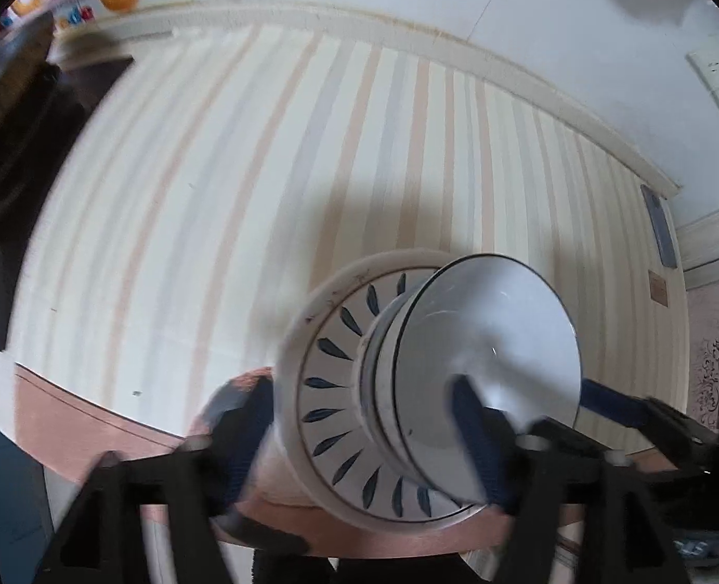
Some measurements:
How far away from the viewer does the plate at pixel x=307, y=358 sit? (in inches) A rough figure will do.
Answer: Close to 7 in.
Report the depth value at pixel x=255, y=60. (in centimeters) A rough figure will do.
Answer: It's roughly 29 cm from the lens.
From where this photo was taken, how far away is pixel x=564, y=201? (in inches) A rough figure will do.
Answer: Roughly 13 in from the viewpoint.
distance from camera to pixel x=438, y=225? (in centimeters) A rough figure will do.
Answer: 28 cm, roughly.
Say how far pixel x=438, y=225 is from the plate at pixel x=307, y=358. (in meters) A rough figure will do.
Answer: Straight line: 0.17 m.
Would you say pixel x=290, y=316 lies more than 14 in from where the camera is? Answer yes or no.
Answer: no
